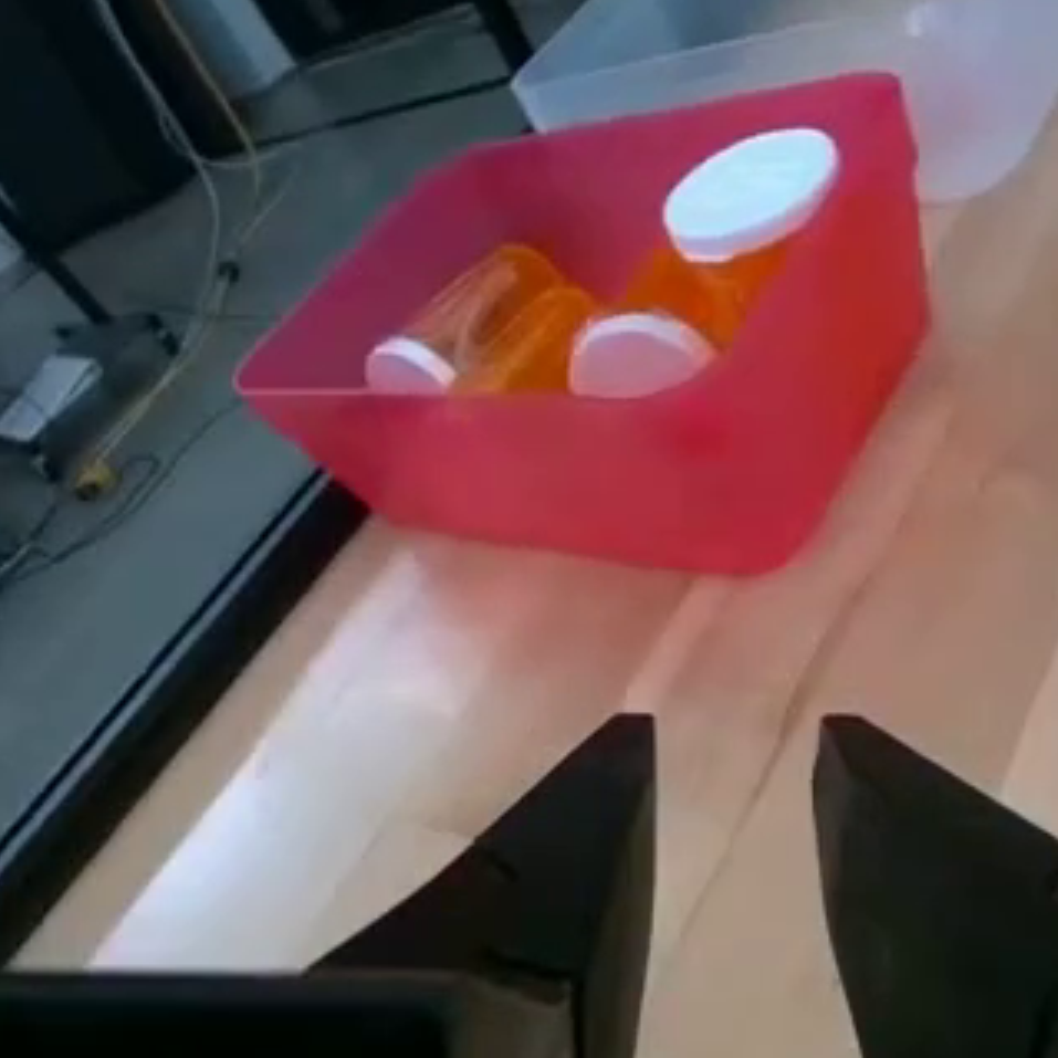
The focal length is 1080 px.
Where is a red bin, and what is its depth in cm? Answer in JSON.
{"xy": [681, 479], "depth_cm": 23.7}
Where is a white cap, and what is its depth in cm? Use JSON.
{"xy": [747, 197], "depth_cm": 25.1}
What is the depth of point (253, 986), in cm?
3.6
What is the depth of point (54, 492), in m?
3.017
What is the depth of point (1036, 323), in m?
0.275
